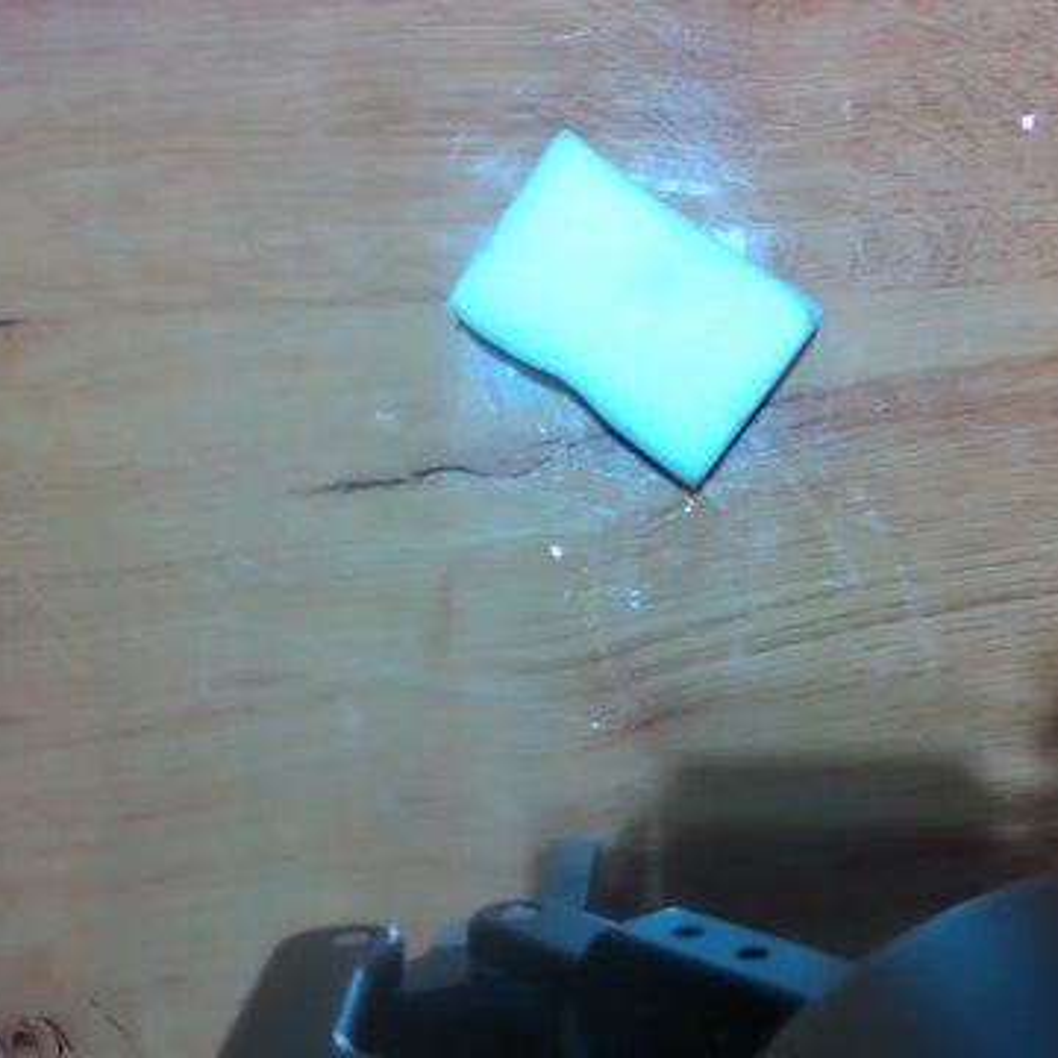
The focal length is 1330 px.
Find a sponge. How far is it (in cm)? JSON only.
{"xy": [606, 292], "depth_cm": 39.8}
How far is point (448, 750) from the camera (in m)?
0.429
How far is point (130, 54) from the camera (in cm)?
42.4
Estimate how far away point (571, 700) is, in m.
0.429
